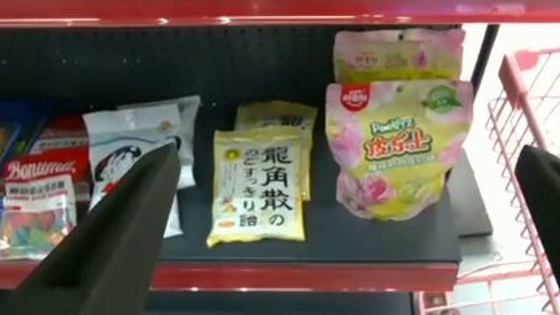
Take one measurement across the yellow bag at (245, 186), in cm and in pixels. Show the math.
Physical span ≈ 11.9 cm
Endpoints: (214, 187), (298, 186)
Apparent span = √((298 − 214)² + (187 − 186)²) = 84 px
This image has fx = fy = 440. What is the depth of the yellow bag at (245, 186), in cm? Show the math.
Distance = focal length × physical span ÷ apparent span = 440 × 11.9 ÷ 84 = 62.3 cm
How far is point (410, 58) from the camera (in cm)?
57.3
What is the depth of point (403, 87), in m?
0.508
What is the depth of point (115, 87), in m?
0.723
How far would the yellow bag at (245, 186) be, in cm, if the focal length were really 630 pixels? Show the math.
Distance = focal length × physical span ÷ apparent span = 630 × 11.9 ÷ 84 = 89.2 cm
